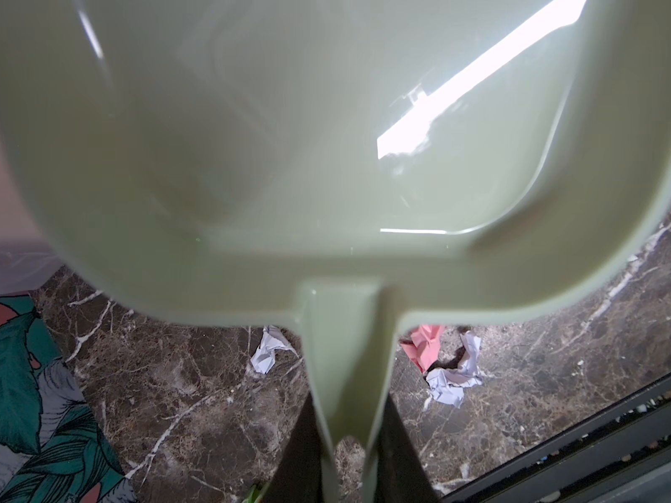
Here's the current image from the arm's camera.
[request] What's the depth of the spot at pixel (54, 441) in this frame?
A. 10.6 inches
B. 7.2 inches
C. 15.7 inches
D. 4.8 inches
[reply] C. 15.7 inches
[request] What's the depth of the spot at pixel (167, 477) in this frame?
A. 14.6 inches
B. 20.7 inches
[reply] A. 14.6 inches
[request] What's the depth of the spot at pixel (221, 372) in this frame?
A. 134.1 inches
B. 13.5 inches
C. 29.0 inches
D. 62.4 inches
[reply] B. 13.5 inches
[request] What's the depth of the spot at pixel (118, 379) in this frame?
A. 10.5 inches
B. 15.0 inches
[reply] B. 15.0 inches
